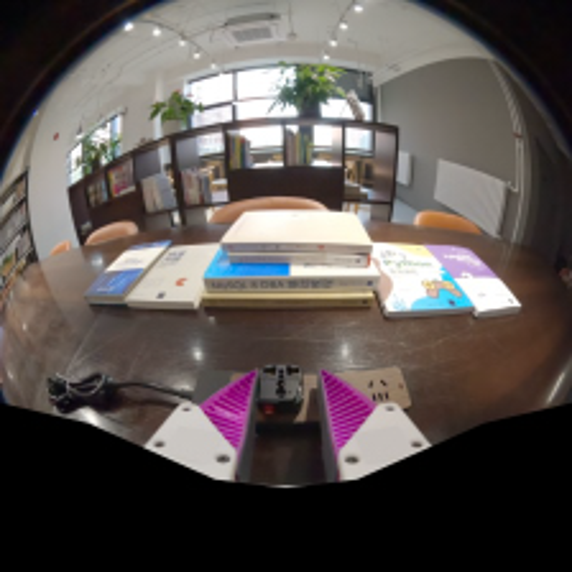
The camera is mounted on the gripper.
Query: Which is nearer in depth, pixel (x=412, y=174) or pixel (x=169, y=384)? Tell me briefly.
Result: Of pixel (x=412, y=174) and pixel (x=169, y=384), the shallower in depth is pixel (x=169, y=384).
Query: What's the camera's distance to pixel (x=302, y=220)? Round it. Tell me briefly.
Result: Pixel (x=302, y=220) has a depth from the camera of 16 inches.
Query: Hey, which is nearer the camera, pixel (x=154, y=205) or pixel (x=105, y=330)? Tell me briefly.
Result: Comparing pixel (x=154, y=205) and pixel (x=105, y=330), the smaller distance from the camera belongs to pixel (x=105, y=330).
